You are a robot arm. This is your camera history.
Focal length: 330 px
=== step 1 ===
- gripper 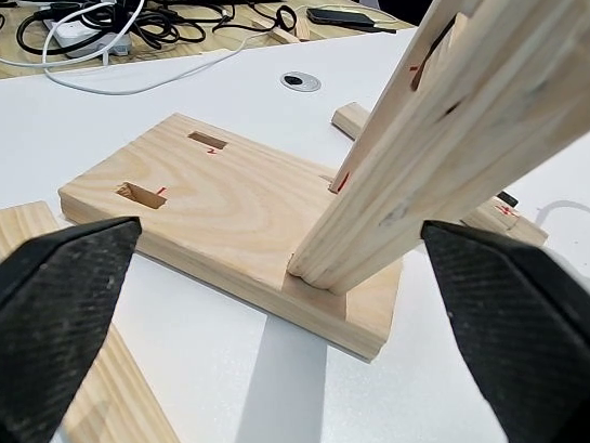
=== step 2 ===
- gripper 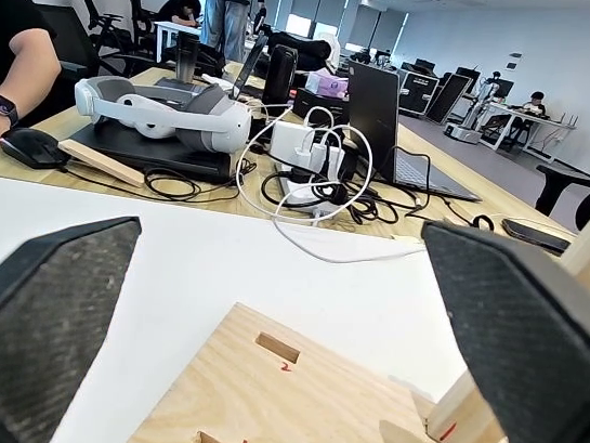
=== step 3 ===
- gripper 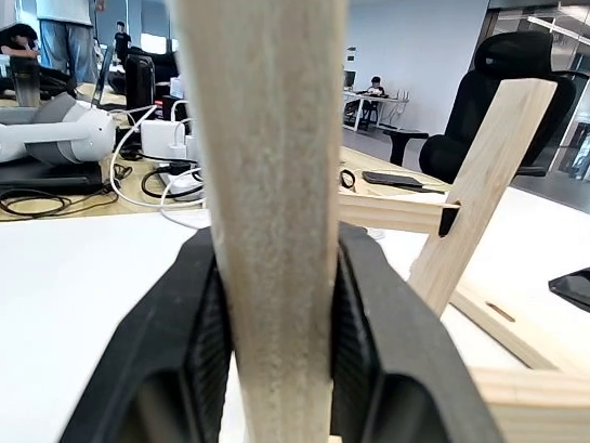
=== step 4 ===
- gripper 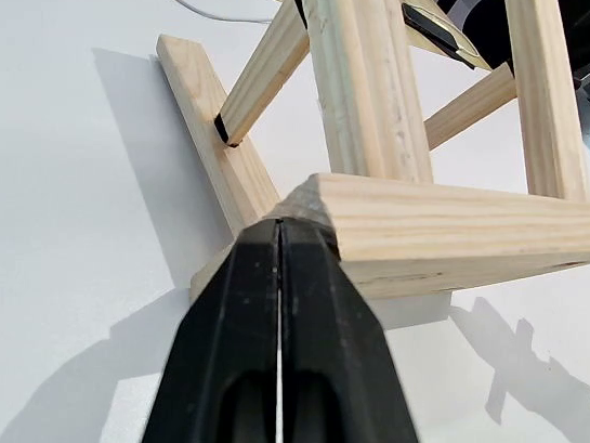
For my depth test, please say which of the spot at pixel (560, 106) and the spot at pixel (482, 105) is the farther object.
the spot at pixel (482, 105)
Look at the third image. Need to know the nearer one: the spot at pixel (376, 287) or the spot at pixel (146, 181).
the spot at pixel (376, 287)
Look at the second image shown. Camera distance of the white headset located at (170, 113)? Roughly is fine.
about 0.52 metres
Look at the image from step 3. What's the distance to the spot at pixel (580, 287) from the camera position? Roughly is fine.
about 0.45 metres
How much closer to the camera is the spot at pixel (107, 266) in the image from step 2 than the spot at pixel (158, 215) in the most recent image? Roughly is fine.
0.13 metres
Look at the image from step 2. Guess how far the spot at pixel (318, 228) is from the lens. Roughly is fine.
about 0.52 metres
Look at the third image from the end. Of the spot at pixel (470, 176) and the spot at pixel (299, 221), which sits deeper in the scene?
the spot at pixel (470, 176)
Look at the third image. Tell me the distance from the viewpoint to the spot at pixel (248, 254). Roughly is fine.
about 0.06 metres
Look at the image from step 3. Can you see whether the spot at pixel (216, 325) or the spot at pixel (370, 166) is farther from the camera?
the spot at pixel (370, 166)
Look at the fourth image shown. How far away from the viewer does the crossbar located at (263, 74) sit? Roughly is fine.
about 0.17 metres
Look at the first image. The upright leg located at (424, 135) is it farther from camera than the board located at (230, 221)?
nope
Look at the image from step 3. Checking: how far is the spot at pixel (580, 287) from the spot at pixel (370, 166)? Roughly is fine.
about 0.56 metres
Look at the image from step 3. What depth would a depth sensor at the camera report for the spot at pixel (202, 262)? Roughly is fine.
about 0.07 metres
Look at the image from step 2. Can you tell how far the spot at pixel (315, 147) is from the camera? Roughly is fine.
about 0.60 metres
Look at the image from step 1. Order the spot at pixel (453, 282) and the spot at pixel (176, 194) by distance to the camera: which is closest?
the spot at pixel (453, 282)
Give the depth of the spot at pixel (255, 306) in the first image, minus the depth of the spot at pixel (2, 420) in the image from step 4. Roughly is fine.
0.08 metres
